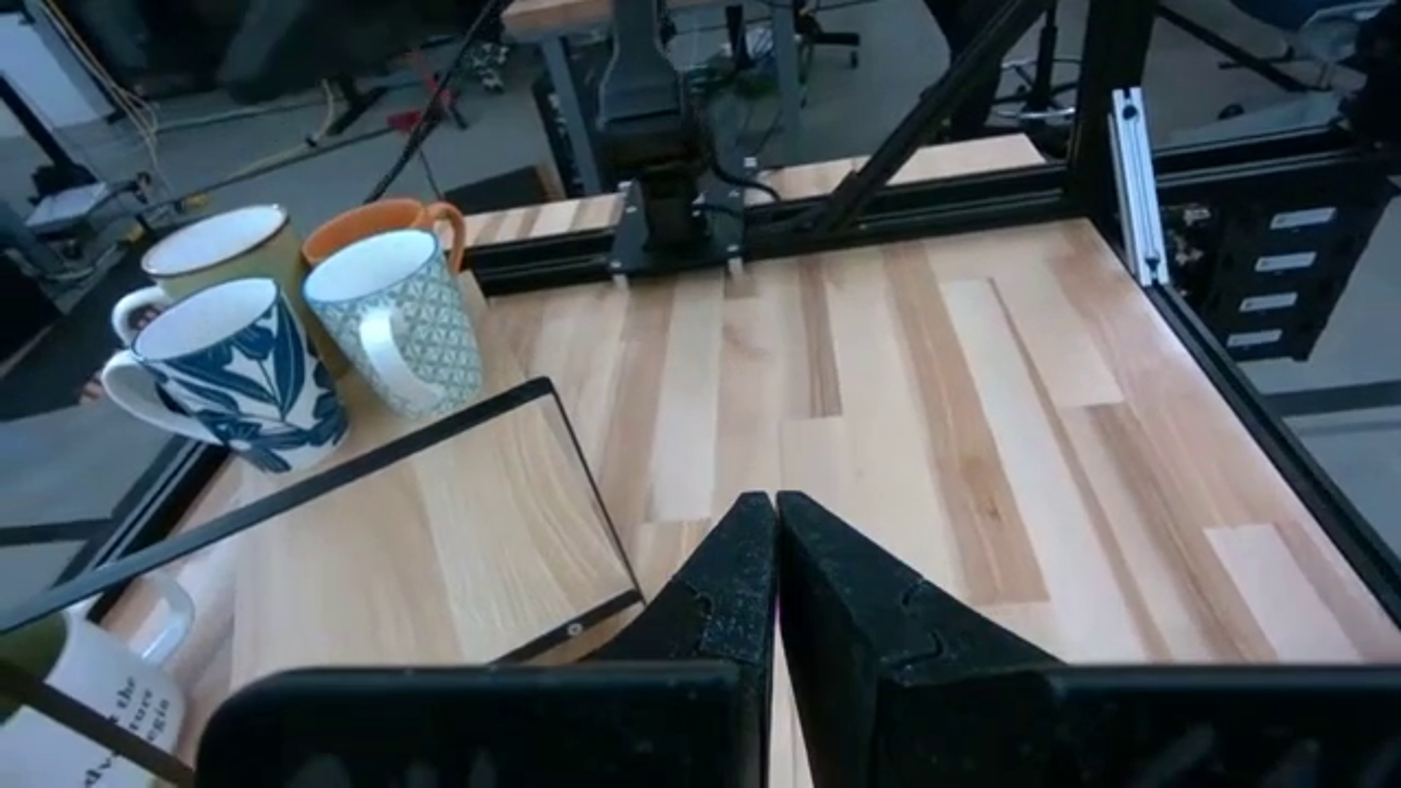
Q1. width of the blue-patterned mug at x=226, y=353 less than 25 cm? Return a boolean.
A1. True

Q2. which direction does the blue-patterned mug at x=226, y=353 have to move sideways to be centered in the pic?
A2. Right

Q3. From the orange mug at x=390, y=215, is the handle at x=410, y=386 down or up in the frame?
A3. Down

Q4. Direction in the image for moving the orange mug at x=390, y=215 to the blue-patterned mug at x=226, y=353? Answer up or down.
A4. Down

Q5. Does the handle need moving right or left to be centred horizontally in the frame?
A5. Right

